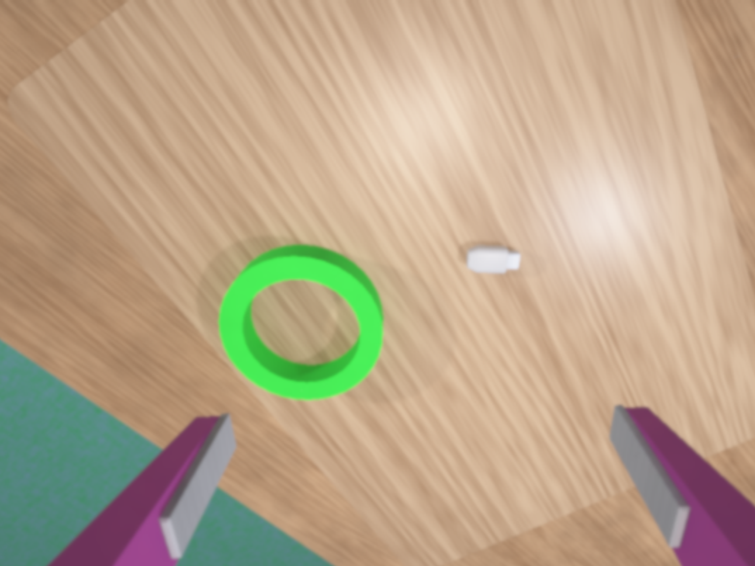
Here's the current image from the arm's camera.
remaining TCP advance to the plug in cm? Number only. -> 23.5
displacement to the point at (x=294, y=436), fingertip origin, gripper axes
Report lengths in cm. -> left 9.7, then down 18.5, then forward 24.8
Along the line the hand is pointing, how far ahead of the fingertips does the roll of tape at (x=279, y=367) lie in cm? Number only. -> 23.2
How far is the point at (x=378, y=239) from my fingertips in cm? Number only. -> 24.7
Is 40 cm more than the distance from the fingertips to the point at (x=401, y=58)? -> yes
